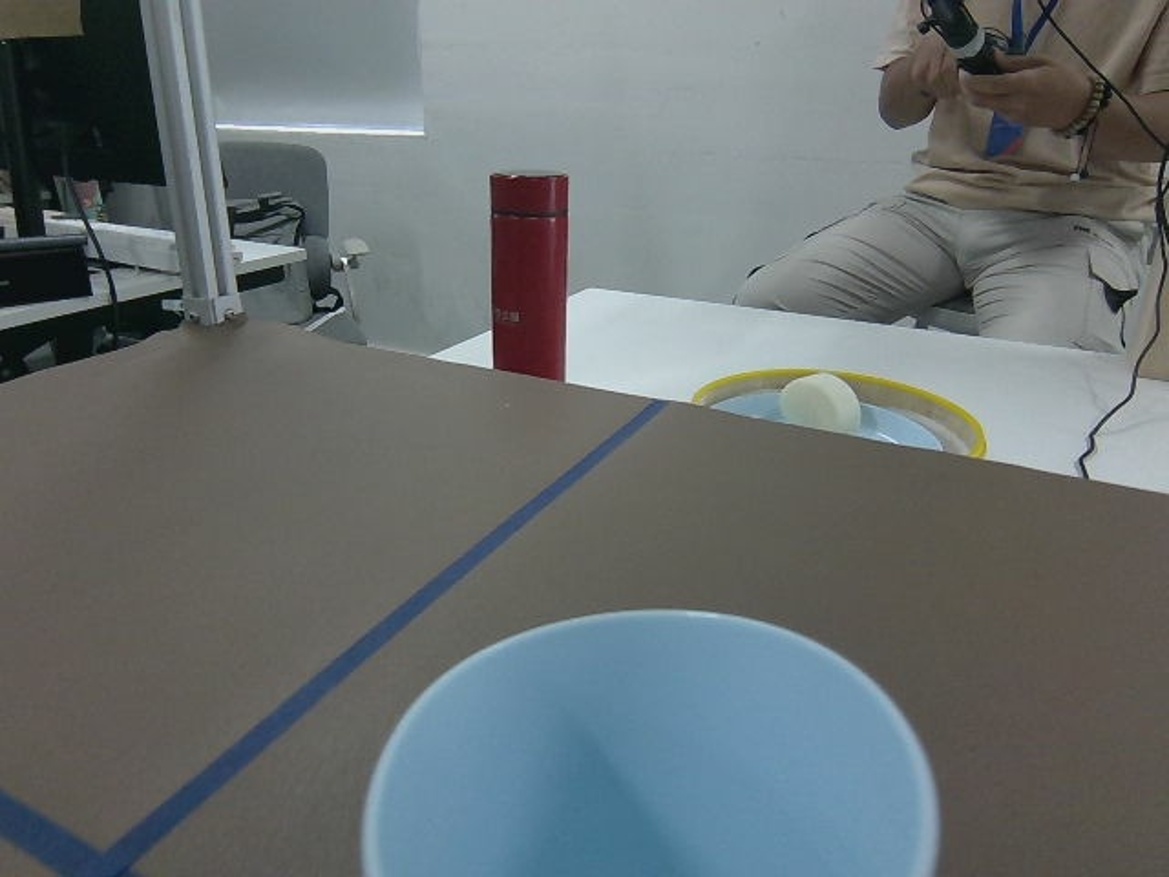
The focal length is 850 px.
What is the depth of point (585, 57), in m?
2.370
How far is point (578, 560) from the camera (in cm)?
37.3
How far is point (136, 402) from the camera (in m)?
0.536
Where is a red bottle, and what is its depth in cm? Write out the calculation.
Position in the image: (530, 200)
Edge pixels: (492, 275), (565, 275)
Size in pixels = 565 − 492 = 73 px
True size ≈ 6.0 cm
Distance from the camera = focal length × true size / size in pixels = 850 × 6.0 / 73 = 69.9 cm
